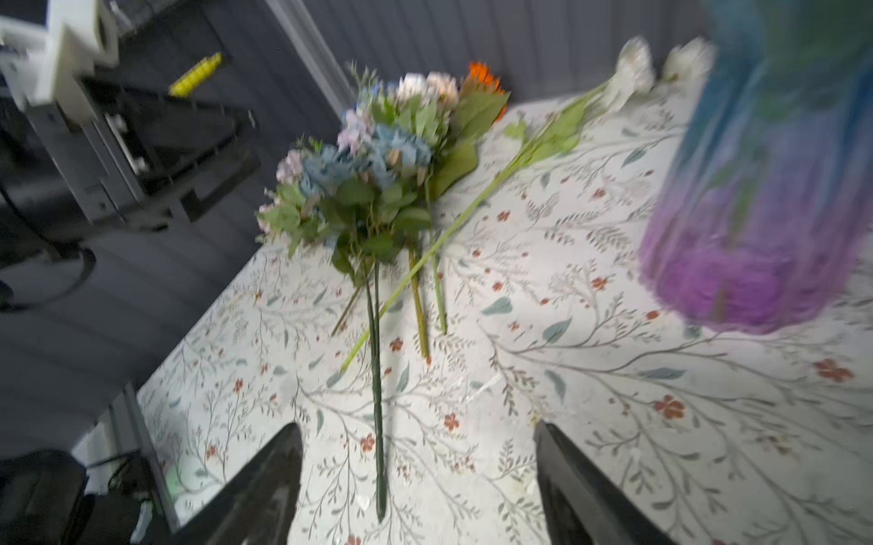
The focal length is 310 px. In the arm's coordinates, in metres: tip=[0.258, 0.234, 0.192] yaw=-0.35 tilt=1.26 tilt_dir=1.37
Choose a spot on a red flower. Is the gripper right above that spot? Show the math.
Red flower: at (671, 407)
Where the gripper would land: (528, 515)
Offset right in the image ≈ 0.112 m
Offset up in the image ≈ 0.049 m
Image right, in the arm's axes = (cos(yaw), sin(yaw)) = (cos(-0.35), sin(-0.35)) = (0.939, -0.343)
Image up, in the arm's axes = (-sin(yaw), cos(yaw)) = (0.343, 0.939)
Move = offset right × image right + offset up × image up = 0.112 × (0.939, -0.343) + 0.049 × (0.343, 0.939) = (0.122, 0.008) m
New position = tip + move = (0.258, 0.234) + (0.122, 0.008) = (0.380, 0.242) m
Length of the move = √(0.122² + 0.008²) = 0.122 m
Lined up (within 0.02 m)? 0.122 ≥ 0.02, so no
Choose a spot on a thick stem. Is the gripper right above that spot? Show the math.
Thick stem: at (416, 298)
Where the gripper would land: (528, 515)
Offset right in the image ≈ -0.077 m
Offset up in the image ≈ 0.194 m
Image right, in the arm's axes = (cos(yaw), sin(yaw)) = (cos(-0.35), sin(-0.35)) = (0.939, -0.343)
Image up, in the arm's axes = (-sin(yaw), cos(yaw)) = (0.343, 0.939)
Move = offset right × image right + offset up × image up = -0.077 × (0.939, -0.343) + 0.194 × (0.343, 0.939) = (-0.006, 0.209) m
New position = tip + move = (0.258, 0.234) + (-0.006, 0.209) = (0.252, 0.443) m
Length of the move = √((-0.006)² + 0.209²) = 0.209 m
Lined up (within 0.02 m)? 0.209 ≥ 0.02, so no
